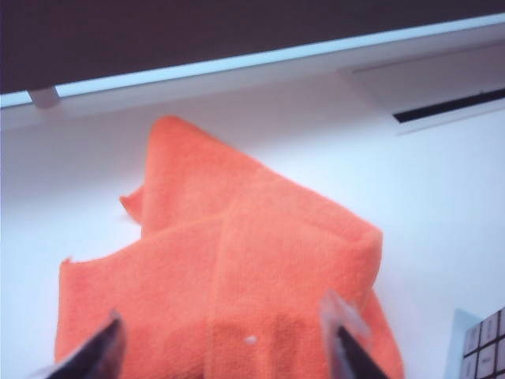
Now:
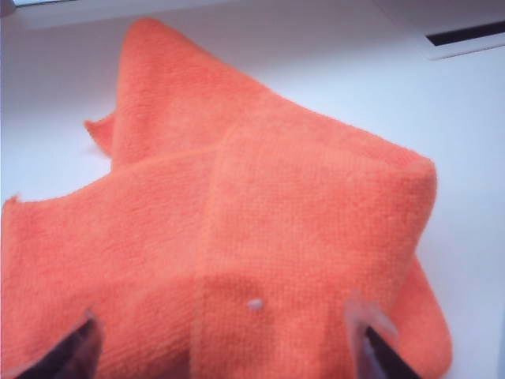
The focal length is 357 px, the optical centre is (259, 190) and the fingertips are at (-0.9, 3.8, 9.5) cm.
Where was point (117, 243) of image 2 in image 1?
[147, 294]
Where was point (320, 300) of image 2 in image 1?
[297, 336]
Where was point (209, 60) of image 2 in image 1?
[216, 145]
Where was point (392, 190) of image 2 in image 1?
[345, 257]
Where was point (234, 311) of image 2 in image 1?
[236, 345]
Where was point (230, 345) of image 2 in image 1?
[233, 370]
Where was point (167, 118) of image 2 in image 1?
[184, 193]
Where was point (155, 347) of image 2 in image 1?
[178, 372]
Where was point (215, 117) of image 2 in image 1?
[221, 190]
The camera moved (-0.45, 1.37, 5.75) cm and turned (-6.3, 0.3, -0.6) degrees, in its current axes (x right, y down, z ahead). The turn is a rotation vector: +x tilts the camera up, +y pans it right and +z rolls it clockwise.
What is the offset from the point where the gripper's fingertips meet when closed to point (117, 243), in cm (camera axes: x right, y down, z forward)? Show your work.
Match in image 1: (147, 294)
Lens distortion: small
With the camera's turn undone = (147, 294) rotated by (6.3, -0.3, 0.6) degrees = (147, 252)
Parallax in x = 147 - 117 = 30 px
Pixels from centre = 147 - 259 = -112 px
Depth = (focal length * move right - pixels from centre * move ahead) / parallax = (357 * (-0.45) - (-112) * 5.75) / 30 = (-160.65 - (-644)) / 30 = 483.35 / 30 = 16.1 cm
Right of the camera = (x - centre x) * depth / focal length = (117 - 259) * 16.1 / 357 = -6.4 cm
Down from the camera = (y - centre y) * depth / focal length = (243 - 190) * 16.1 / 357 = 2.4 cm
Offset = (right, down, depth) - fingertips = (-6.4, 2.4, 16.1) - (-0.9, 3.8, 9.5) = (-5.5, -1.4, 6.6) cm
Between the fingers? no
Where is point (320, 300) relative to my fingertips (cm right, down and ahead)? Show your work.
Match in image 1: (297, 336)
Lens distortion: small
With the camera's turn undone = (297, 336) rotated by (6.3, -0.3, 0.6) degrees = (292, 292)
Parallax in x = 292 - 320 = -28 px
Pixels from centre = 292 - 259 = 33 px
Depth = (focal length * move right - pixels from centre * move ahead) / parallax = (357 * (-0.45) - 33 * 5.75) / (-28) = (-160.65 - 189.75) / (-28) = -350.4 / (-28) = 12.5 cm
Right of the camera = (x - centre x) * depth / focal length = (320 - 259) * 12.5 / 357 = 2.1 cm
Down from the camera = (y - centre y) * depth / focal length = (300 - 190) * 12.5 / 357 = 3.9 cm
Offset = (right, down, depth) - fingertips = (2.1, 3.9, 12.5) - (-0.9, 3.8, 9.5) = (3.0, 0.1, 3.0) cm
Between the fingers? no
